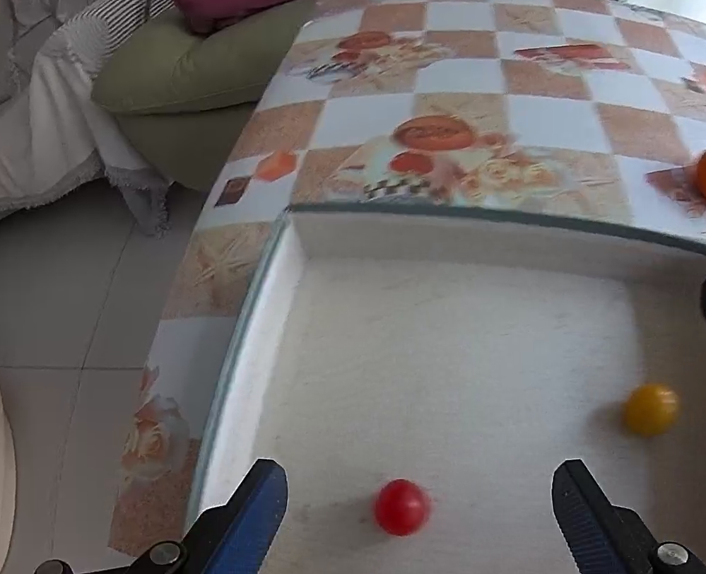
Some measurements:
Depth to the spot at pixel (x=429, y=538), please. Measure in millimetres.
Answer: ~138 millimetres.
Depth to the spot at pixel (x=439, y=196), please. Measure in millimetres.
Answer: ~235 millimetres.
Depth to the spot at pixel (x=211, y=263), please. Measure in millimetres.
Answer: ~243 millimetres.
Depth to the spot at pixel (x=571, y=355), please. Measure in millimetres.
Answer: ~167 millimetres.
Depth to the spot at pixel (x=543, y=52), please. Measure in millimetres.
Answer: ~315 millimetres.
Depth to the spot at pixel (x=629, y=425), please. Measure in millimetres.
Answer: ~139 millimetres.
